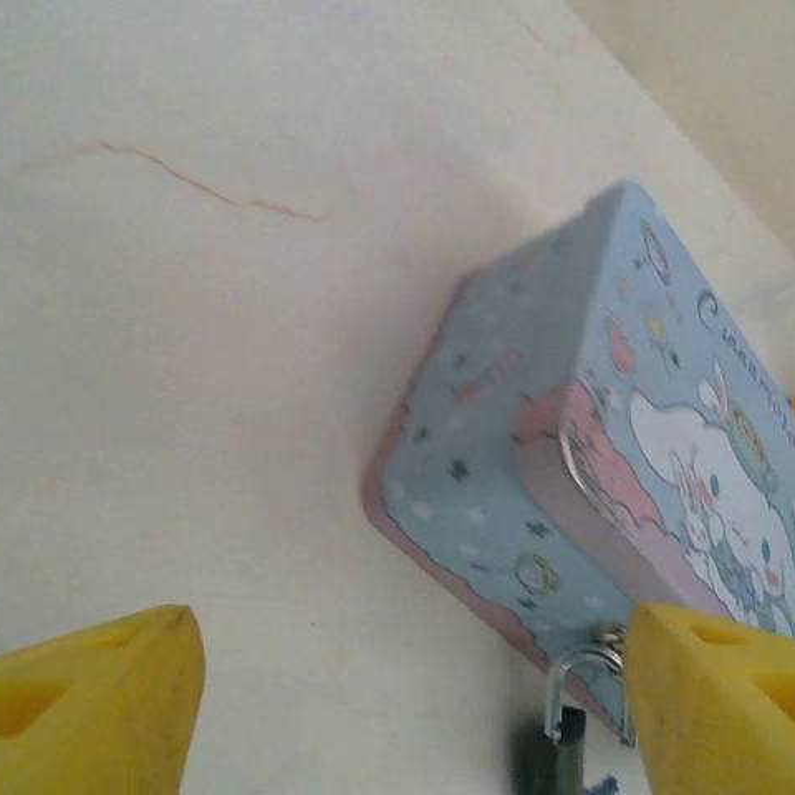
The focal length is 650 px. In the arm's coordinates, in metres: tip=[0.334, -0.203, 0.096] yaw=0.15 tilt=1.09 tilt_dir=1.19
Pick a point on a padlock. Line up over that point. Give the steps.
Padlock: at (555, 754)
Spot straight below the gripper: (163, 658)
Error right in the picture ≈ 0.119 m
Error up in the picture ≈ -0.026 m
Picture right, in the arm's axes = (cos(yaw), sin(yaw)) = (cos(0.15), sin(0.15)) = (0.989, 0.149)
Picture up, in the arm's axes = (-sin(yaw), cos(yaw)) = (-0.149, 0.989)
Move = error right × picture right + error up × picture up = 0.119 × (0.989, 0.149) + (-0.026) × (-0.149, 0.989) = (0.122, -0.008) m
New position = tip + move = (0.334, -0.203) + (0.122, -0.008) = (0.456, -0.211) m
Length of the move = √(0.122² + (-0.008)²) = 0.122 m
Already lined up (within 0.02 m)? 0.122 ≥ 0.02, so no
